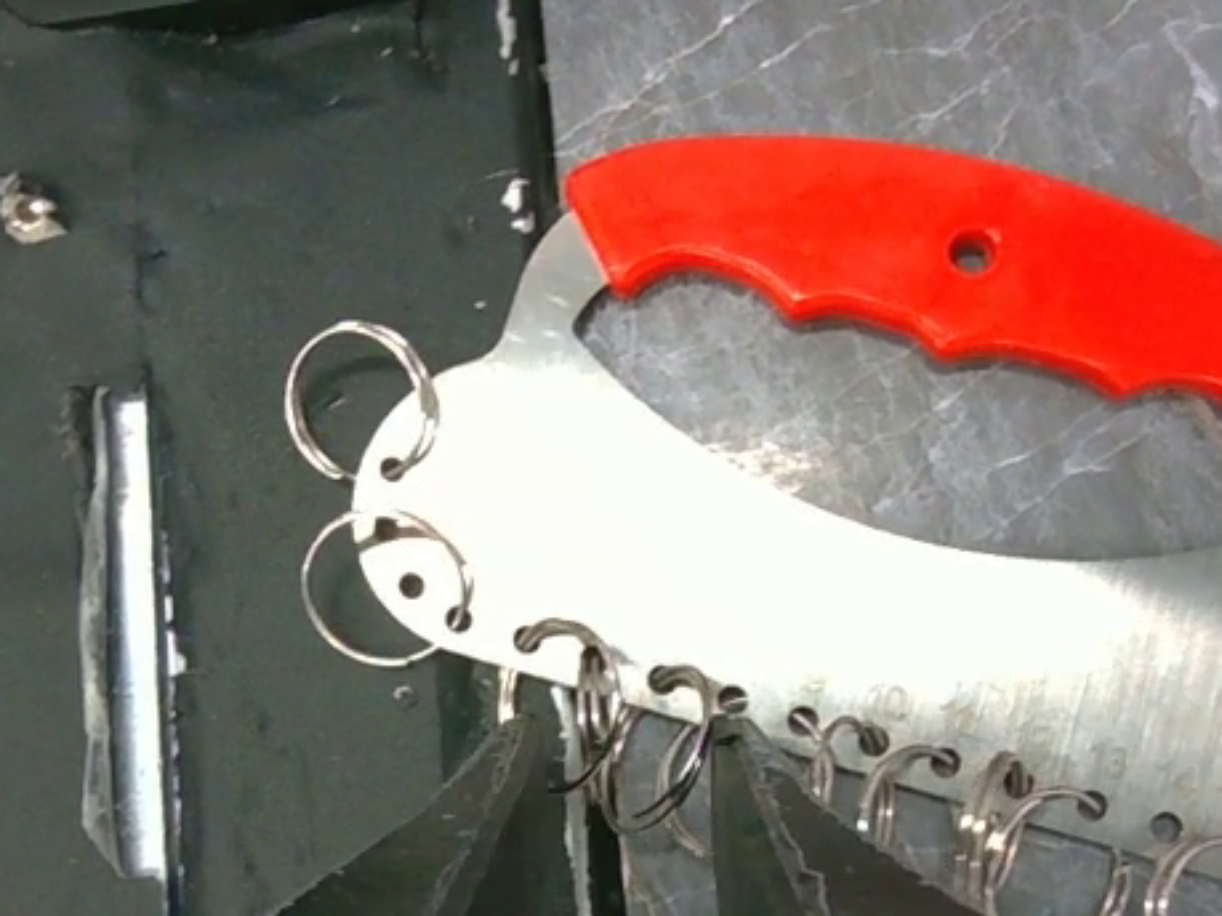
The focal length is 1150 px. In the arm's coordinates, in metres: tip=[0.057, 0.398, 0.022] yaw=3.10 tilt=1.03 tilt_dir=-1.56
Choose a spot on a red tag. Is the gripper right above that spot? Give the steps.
Red tag: pixel (951, 275)
Going straight down, the gripper lands at: (635, 743)
Error right in the image ≈ 0.045 m
Error up in the image ≈ 0.065 m
Image right, in the arm's axes = (cos(yaw), sin(yaw)) = (cos(3.10), sin(3.10)) = (-0.999, 0.042)
Image up, in the arm's axes = (-sin(yaw), cos(yaw)) = (-0.042, -0.999)
Move = error right × image right + error up × image up = 0.045 × (-0.999, 0.042) + 0.065 × (-0.042, -0.999) = (-0.048, -0.063) m
Target = tip + move = (0.057, 0.398) + (-0.048, -0.063) = (0.009, 0.335) m
Length of the move = √((-0.048)² + (-0.063)²) = 0.079 m
Lined up (within 0.02 m)? 0.079 ≥ 0.02, so no
